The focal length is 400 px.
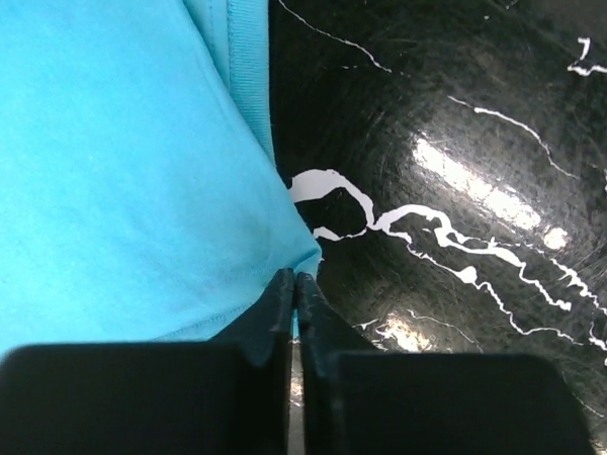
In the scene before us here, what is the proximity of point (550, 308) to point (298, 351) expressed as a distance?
0.399 ft

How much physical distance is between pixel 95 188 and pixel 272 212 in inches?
3.05

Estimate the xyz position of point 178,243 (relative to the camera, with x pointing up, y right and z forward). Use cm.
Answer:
(-0.7, -5.2, 16.4)

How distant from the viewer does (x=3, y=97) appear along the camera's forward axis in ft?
0.526

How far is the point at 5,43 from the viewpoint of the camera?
15.4 centimetres

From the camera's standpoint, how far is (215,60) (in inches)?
5.57

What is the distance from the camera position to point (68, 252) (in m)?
0.175

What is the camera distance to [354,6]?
139 mm

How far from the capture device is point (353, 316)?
0.547 ft

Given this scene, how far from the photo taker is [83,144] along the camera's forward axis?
0.528 ft

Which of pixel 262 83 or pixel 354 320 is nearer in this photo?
pixel 262 83

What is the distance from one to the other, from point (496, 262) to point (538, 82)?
0.216 ft

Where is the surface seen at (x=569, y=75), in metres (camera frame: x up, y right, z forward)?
(0.052, 0.090, 0.133)

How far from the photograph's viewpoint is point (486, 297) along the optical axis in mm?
156

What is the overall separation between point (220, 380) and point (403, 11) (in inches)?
5.60
